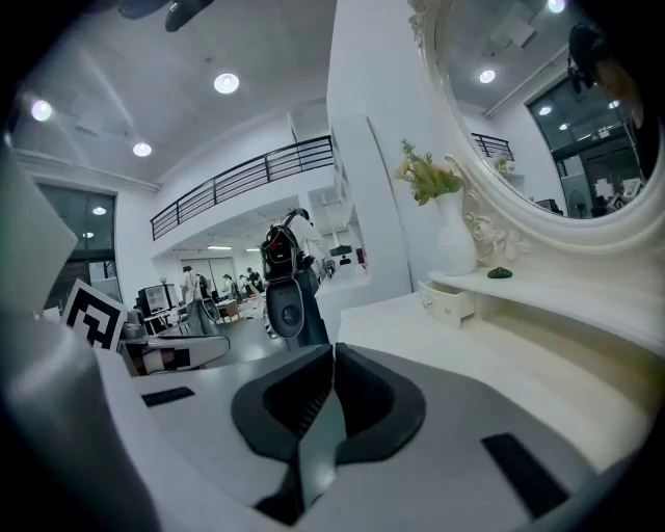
nearer the camera, the spot at pixel (418, 356) or the spot at pixel (243, 154): The spot at pixel (418, 356)
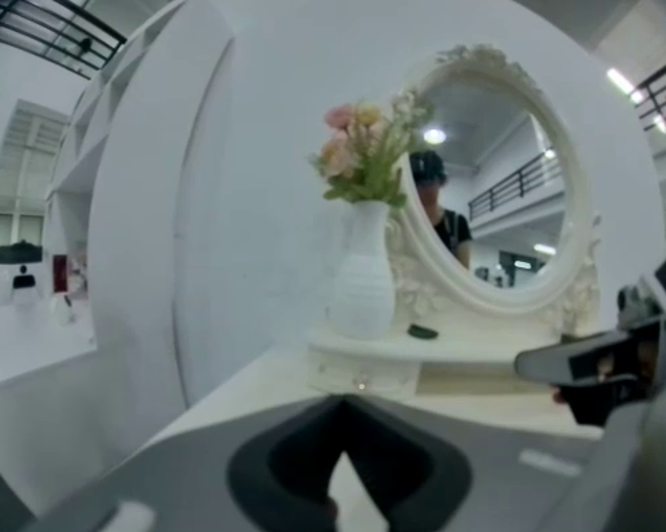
nearer the camera, the spot at pixel (211, 166) or the spot at pixel (460, 354): The spot at pixel (460, 354)
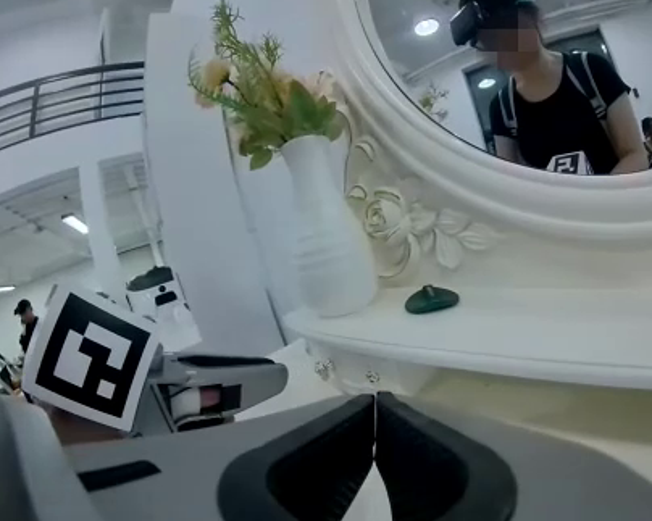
nearer the camera, the spot at pixel (241, 310) or the spot at pixel (286, 258): The spot at pixel (286, 258)
